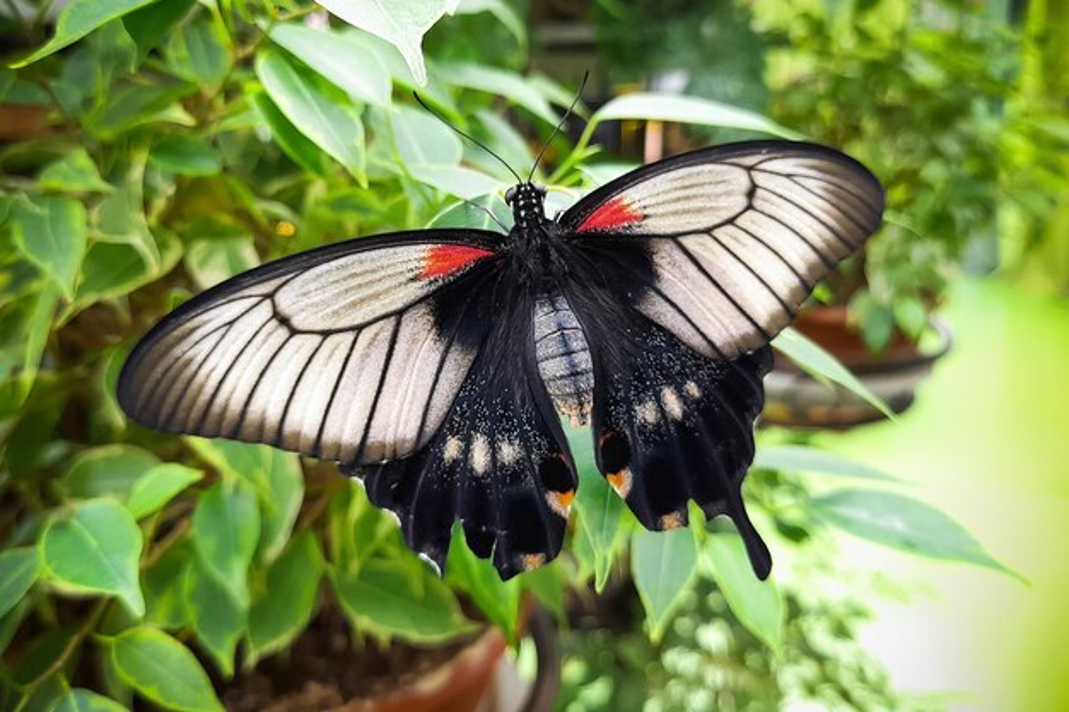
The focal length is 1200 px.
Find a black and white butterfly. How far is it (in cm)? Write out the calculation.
Location: (528, 345)
Endpoints: (134, 417), (871, 233)
Span in pixels = √((871 − 134)² + (417 − 233)²) = 760 px
Actual span ≈ 12.6 cm
Distance = focal length × actual span / span in pixels = 1200 × 12.6 / 760 = 19.9 cm
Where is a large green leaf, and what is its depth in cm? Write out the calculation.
Location: (902, 526)
Endpoints: (817, 497), (1018, 576)
Span in pixels = √((1018 − 817)² + (576 − 497)²) = 216 px
Actual span ≈ 4.5 cm
Distance = focal length × actual span / span in pixels = 1200 × 4.5 / 216 = 25.0 cm
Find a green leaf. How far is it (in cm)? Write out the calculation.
Location: (685, 113)
Endpoints: (595, 111), (801, 135)
Span in pixels = √((801 − 595)² + (135 − 111)²) = 207 px
Actual span ≈ 4.2 cm
Distance = focal length × actual span / span in pixels = 1200 × 4.2 / 207 = 24.3 cm
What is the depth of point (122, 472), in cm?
27.5
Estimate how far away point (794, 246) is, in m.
0.20
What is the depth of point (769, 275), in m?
0.20
